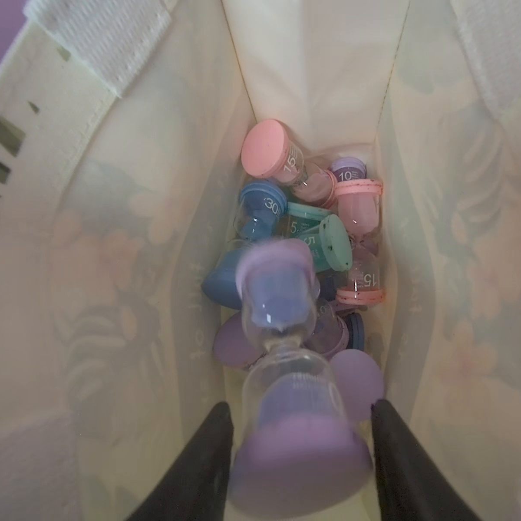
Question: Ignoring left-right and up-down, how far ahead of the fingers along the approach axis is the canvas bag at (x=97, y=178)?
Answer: Moving straight along its axis, the tool tip reaches the level of the canvas bag at (x=97, y=178) after 1.7 inches.

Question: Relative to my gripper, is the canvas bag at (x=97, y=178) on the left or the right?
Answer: The canvas bag at (x=97, y=178) lies to the gripper's left.

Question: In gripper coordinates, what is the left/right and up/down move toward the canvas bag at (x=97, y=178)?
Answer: The in-plane displacement from the gripper axis to the canvas bag at (x=97, y=178) amounts to 2.9 inches to the left and 2.5 inches up.

